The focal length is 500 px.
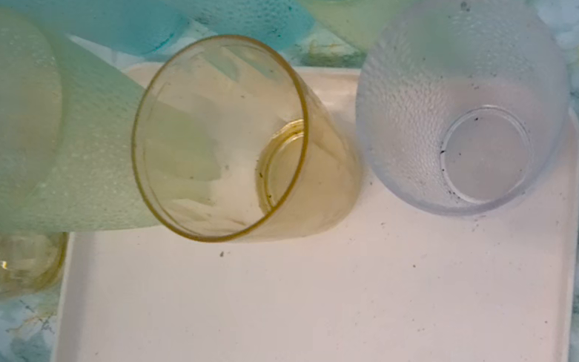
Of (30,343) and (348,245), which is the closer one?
(348,245)

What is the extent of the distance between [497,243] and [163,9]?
0.708ft

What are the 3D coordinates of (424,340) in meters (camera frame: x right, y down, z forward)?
(0.065, 0.072, 0.228)

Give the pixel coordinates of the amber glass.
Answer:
[227, 145]

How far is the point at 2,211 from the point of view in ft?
0.709

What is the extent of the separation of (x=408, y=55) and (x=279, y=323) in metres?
0.146

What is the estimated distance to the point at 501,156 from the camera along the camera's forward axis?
0.731 feet

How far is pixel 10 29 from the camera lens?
22.7 centimetres

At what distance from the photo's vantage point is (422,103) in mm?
213

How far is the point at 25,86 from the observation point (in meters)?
0.219

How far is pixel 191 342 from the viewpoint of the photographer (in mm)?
289

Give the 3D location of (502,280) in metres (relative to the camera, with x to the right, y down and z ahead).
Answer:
(0.099, 0.043, 0.215)

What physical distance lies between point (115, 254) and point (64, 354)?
2.26 inches

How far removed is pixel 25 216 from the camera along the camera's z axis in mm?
221

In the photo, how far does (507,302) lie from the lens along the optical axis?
0.212 meters

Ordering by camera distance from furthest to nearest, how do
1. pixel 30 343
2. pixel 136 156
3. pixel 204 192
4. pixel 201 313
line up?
pixel 30 343
pixel 201 313
pixel 204 192
pixel 136 156

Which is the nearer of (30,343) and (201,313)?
(201,313)

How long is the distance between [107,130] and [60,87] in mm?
22
